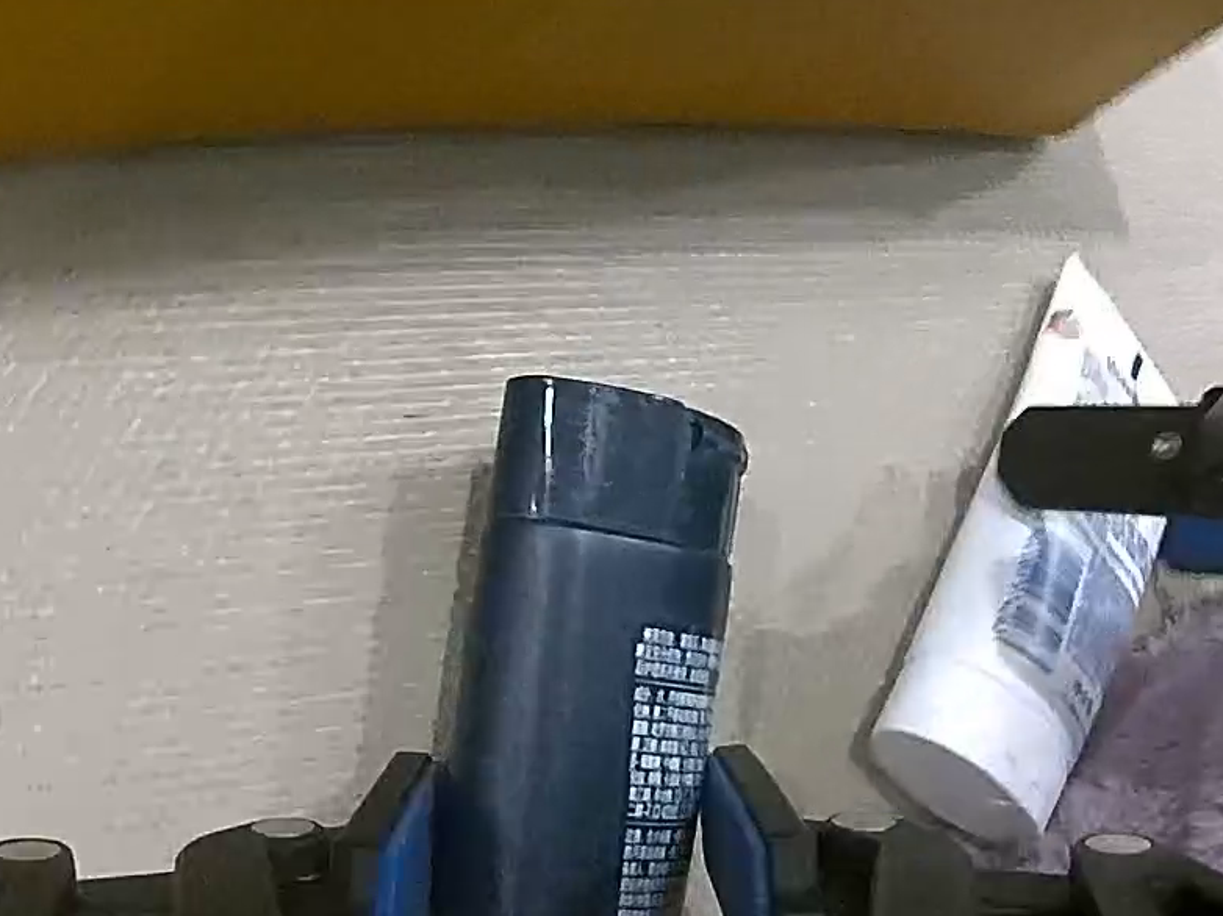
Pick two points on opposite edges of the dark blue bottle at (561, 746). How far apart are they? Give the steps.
Physical span ≈ 2.9 cm
Edges: (456, 730), (701, 769)
Span in pixels = √((701 − 456)² + (769 − 730)²) = 248 px
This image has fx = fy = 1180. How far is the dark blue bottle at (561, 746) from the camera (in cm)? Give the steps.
Distance from the camera = focal length × physical span ÷ span in pixels = 1180 × 2.9 ÷ 248 = 13.8 cm
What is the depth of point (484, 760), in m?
0.129
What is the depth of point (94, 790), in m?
0.146
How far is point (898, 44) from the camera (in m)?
0.185
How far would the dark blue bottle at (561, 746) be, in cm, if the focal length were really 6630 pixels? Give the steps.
Distance from the camera = focal length × physical span ÷ span in pixels = 6630 × 2.9 ÷ 248 = 77.5 cm
